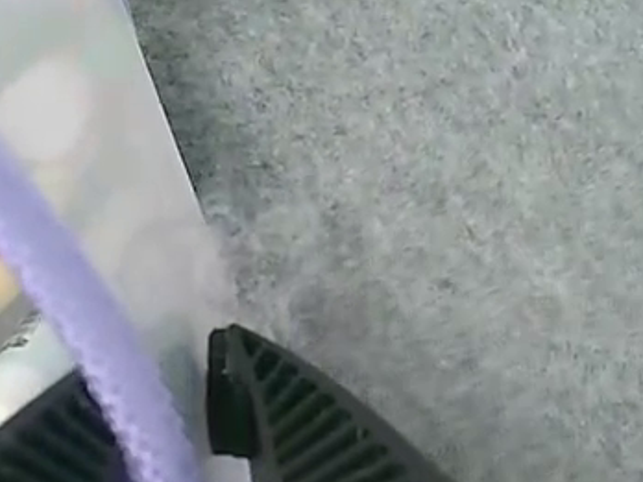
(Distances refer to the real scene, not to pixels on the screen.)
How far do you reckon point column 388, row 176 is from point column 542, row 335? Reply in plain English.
It's about 8.1 centimeters.
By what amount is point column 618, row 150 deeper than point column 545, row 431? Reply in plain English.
Roughly 4.6 centimeters.
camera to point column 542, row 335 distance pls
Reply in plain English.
Roughly 31.5 centimeters.
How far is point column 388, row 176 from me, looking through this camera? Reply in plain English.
Maybe 31.7 centimeters.
